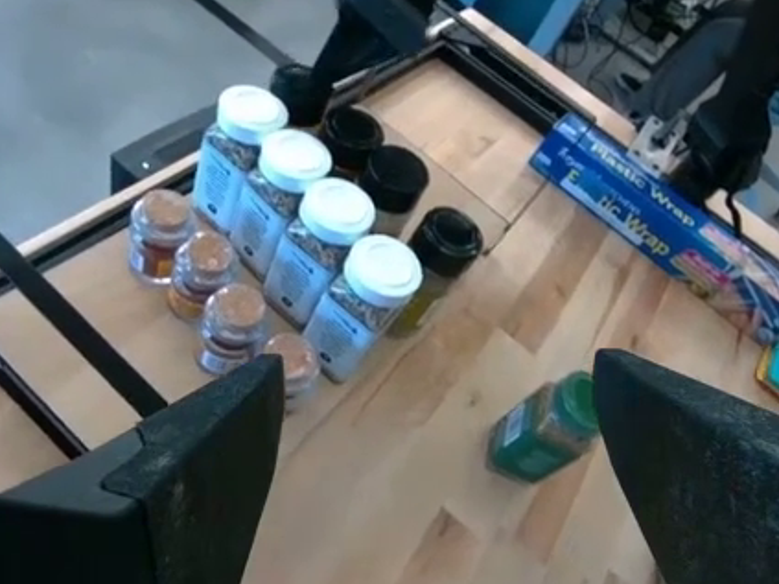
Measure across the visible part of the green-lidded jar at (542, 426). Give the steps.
Physical size ≈ 5.2 cm
Edge pixels: (526, 400), (566, 464)
Size in the image = √((566 - 526)² + (464 - 400)²) = 75 px
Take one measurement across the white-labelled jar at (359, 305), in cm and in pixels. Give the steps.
Physical size ≈ 4.2 cm
Edge pixels: (331, 284), (387, 326)
Size in the image = √((387 - 331)² + (326 - 284)²) = 70 px
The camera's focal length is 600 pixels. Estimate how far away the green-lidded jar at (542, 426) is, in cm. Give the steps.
Distance = focal length × physical size / size in the image = 600 × 5.2 / 75 = 41.6 cm
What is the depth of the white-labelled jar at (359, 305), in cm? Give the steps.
Distance = focal length × physical size / size in the image = 600 × 4.2 / 70 = 36.0 cm
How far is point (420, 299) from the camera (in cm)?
41.4
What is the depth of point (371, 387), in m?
0.478
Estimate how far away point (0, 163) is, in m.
1.477
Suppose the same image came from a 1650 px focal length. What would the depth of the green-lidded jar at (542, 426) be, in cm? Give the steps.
Distance = focal length × physical size / size in the image = 1650 × 5.2 / 75 = 114.4 cm
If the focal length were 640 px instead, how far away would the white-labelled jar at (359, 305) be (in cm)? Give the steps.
Distance = focal length × physical size / size in the image = 640 × 4.2 / 70 = 38.4 cm
